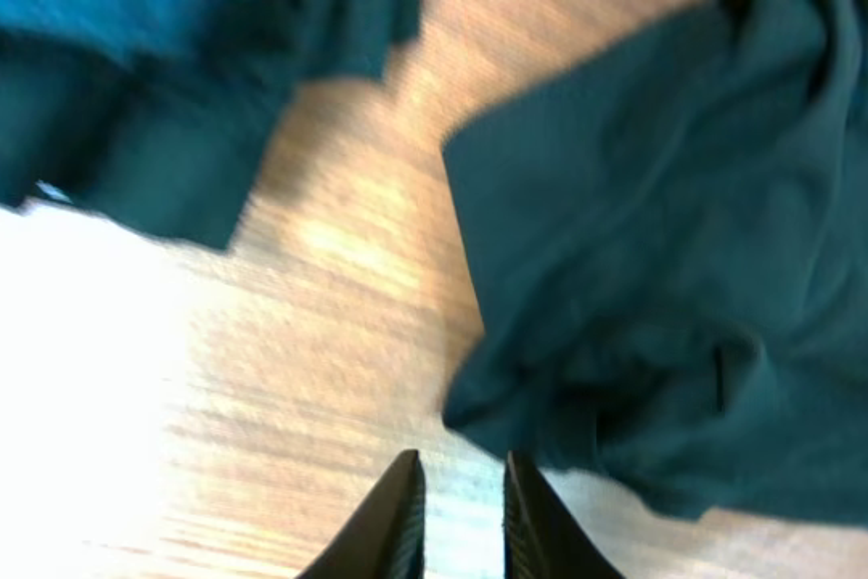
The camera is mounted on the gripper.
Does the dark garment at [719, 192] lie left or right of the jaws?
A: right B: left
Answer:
A
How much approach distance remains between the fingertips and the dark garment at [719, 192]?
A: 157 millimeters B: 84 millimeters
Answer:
A
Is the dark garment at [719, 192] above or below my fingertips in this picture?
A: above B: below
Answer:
A
